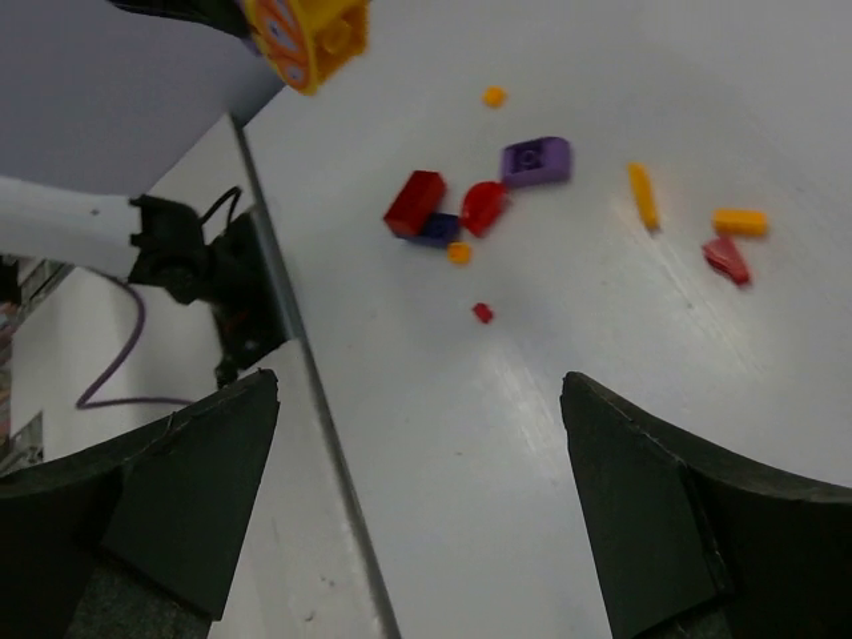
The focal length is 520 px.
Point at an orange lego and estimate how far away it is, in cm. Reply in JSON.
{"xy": [306, 39], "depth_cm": 18.9}
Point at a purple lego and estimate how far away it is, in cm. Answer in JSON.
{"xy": [539, 160], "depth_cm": 44.8}
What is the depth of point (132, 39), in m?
0.632
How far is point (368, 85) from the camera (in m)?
0.615
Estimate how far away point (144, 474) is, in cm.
8.3
